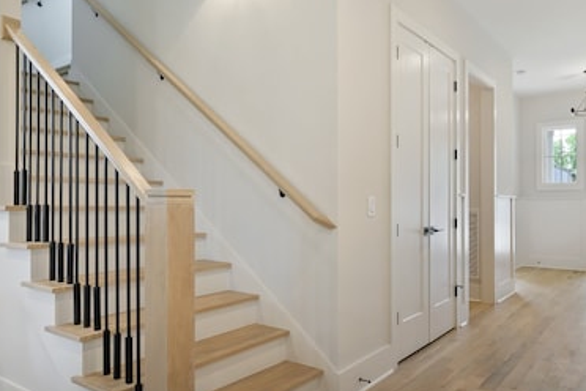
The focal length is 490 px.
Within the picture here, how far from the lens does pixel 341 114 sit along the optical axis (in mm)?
2735

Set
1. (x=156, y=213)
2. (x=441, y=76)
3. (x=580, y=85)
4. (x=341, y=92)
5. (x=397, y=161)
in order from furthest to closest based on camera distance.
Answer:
(x=580, y=85)
(x=441, y=76)
(x=397, y=161)
(x=341, y=92)
(x=156, y=213)

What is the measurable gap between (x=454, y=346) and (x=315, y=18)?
8.57 ft

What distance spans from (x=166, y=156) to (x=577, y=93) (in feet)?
22.9

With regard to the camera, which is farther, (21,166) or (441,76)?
(441,76)

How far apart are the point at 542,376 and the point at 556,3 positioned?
3275 millimetres

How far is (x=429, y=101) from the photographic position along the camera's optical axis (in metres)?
3.72

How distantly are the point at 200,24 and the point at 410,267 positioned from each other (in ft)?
7.46

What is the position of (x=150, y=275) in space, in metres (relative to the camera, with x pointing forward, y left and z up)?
(1.89, 0.54, -0.30)

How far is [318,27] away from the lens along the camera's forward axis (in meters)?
2.77

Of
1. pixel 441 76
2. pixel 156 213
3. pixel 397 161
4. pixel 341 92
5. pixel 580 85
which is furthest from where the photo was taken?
pixel 580 85

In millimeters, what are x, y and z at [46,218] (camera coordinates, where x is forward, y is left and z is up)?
(2619, 1291, -120)

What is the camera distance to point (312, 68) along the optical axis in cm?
280

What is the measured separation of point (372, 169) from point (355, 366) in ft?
3.90

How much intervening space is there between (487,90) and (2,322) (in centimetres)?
483

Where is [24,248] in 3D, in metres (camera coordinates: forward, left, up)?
(2.54, 1.36, -0.27)

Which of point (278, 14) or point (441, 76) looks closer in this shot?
point (278, 14)

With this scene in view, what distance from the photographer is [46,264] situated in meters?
2.57

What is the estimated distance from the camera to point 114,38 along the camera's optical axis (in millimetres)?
4239

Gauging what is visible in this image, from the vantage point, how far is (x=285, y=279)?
296 cm

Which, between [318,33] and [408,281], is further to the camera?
[408,281]

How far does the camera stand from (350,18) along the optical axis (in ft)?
9.22

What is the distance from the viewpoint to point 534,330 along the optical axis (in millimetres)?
4087
